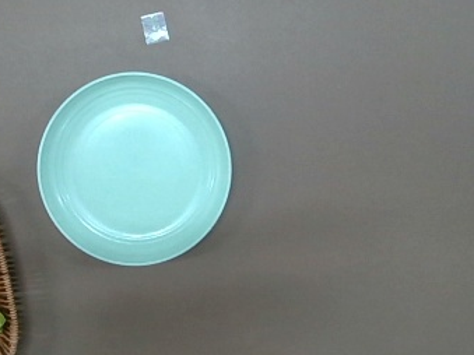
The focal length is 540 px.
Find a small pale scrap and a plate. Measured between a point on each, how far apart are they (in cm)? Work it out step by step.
Small pale scrap: pixel (157, 30), depth ~ 56.1 cm
Plate: pixel (134, 169), depth ~ 56.9 cm
Difference across the image ~ 14.7 cm
Depth difference = 56.9 - 56.1 = 0.8 cm
Straight-line distance = sqrt(difference across the image**2 + depth difference**2) = sqrt(14.7**2 + 0.8**2) = 14.7 cm
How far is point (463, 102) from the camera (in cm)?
56.2
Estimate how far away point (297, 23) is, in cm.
55.7
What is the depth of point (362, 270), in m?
0.58
